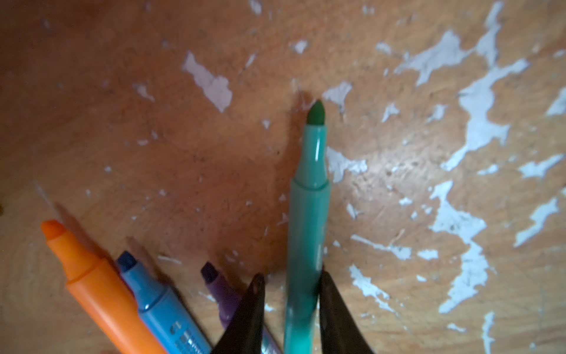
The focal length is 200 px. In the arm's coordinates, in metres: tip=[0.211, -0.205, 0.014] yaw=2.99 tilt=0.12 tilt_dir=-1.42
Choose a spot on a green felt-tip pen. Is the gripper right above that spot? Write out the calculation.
Green felt-tip pen: at (309, 214)
Where the gripper would land: (286, 285)
Offset right in the image ≈ 0.009 m
Offset up in the image ≈ 0.041 m
Image right, in the arm's axes = (cos(yaw), sin(yaw)) = (cos(2.99), sin(2.99)) = (-0.989, 0.151)
Image up, in the arm's axes = (-sin(yaw), cos(yaw)) = (-0.151, -0.989)
Move = offset right × image right + offset up × image up = 0.009 × (-0.989, 0.151) + 0.041 × (-0.151, -0.989) = (-0.015, -0.039) m
New position = tip + move = (0.211, -0.205) + (-0.015, -0.039) = (0.196, -0.244) m
Length of the move = √((-0.015)² + (-0.039)²) = 0.042 m
Lined up (within 0.02 m)? 0.042 ≥ 0.02, so no
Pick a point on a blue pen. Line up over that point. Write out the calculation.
Blue pen: at (159, 306)
Where the gripper would land: (286, 285)
Offset right in the image ≈ -0.060 m
Offset up in the image ≈ -0.009 m
Image right, in the arm's axes = (cos(yaw), sin(yaw)) = (cos(2.99), sin(2.99)) = (-0.989, 0.151)
Image up, in the arm's axes = (-sin(yaw), cos(yaw)) = (-0.151, -0.989)
Move = offset right × image right + offset up × image up = -0.060 × (-0.989, 0.151) + (-0.009) × (-0.151, -0.989) = (0.061, 0.000) m
New position = tip + move = (0.211, -0.205) + (0.061, 0.000) = (0.272, -0.205) m
Length of the move = √(0.061² + 0.000²) = 0.061 m
Lined up already (within 0.02 m)? 0.061 ≥ 0.02, so no
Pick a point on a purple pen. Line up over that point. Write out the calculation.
Purple pen: at (221, 291)
Where the gripper would land: (286, 285)
Offset right in the image ≈ -0.029 m
Offset up in the image ≈ 0.000 m
Image right, in the arm's axes = (cos(yaw), sin(yaw)) = (cos(2.99), sin(2.99)) = (-0.989, 0.151)
Image up, in the arm's axes = (-sin(yaw), cos(yaw)) = (-0.151, -0.989)
Move = offset right × image right + offset up × image up = -0.029 × (-0.989, 0.151) + 0.000 × (-0.151, -0.989) = (0.029, -0.004) m
New position = tip + move = (0.211, -0.205) + (0.029, -0.004) = (0.240, -0.209) m
Length of the move = √(0.029² + (-0.004)²) = 0.029 m
Lined up already (within 0.02 m)? 0.029 ≥ 0.02, so no
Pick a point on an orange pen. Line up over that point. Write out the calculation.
Orange pen: at (101, 291)
Where the gripper would land: (286, 285)
Offset right in the image ≈ -0.086 m
Offset up in the image ≈ -0.002 m
Image right, in the arm's axes = (cos(yaw), sin(yaw)) = (cos(2.99), sin(2.99)) = (-0.989, 0.151)
Image up, in the arm's axes = (-sin(yaw), cos(yaw)) = (-0.151, -0.989)
Move = offset right × image right + offset up × image up = -0.086 × (-0.989, 0.151) + (-0.002) × (-0.151, -0.989) = (0.085, -0.011) m
New position = tip + move = (0.211, -0.205) + (0.085, -0.011) = (0.296, -0.216) m
Length of the move = √(0.085² + (-0.011)²) = 0.086 m
Lined up already (within 0.02 m)? 0.086 ≥ 0.02, so no
